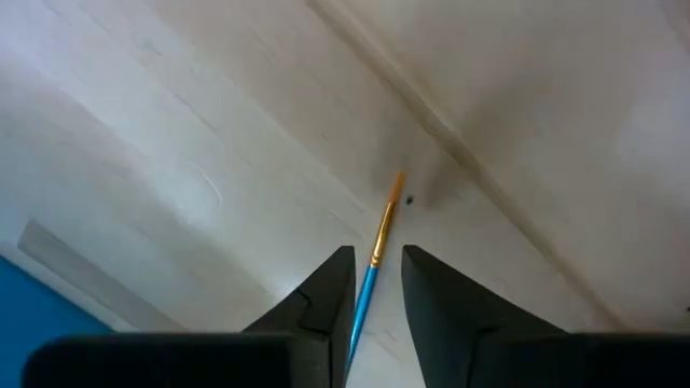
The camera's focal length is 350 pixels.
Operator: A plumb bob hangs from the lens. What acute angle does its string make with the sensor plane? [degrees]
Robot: 62 deg
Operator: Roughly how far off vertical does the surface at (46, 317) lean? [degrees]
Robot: 4 deg
